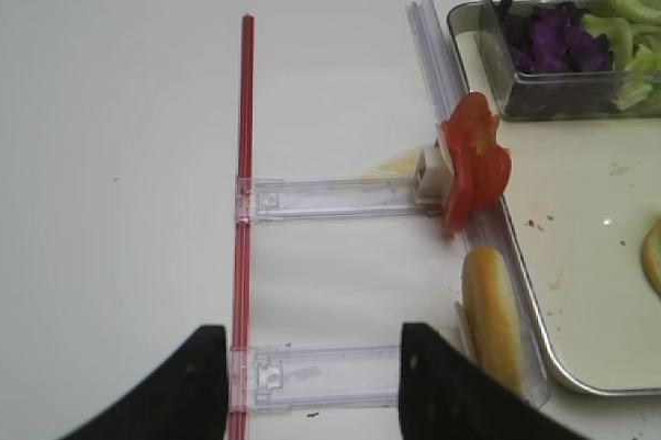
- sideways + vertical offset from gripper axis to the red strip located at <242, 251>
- It's 47 mm to the left and 78 mm down in the gripper's frame.
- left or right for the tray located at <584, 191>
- Right.
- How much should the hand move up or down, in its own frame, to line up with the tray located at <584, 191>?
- The up/down offset of the tray located at <584, 191> from the tool axis, in the gripper's own frame, is 47 mm down.
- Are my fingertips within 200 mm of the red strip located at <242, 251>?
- no
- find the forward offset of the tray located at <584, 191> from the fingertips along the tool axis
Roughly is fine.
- Roughly 290 mm ahead of the tips.
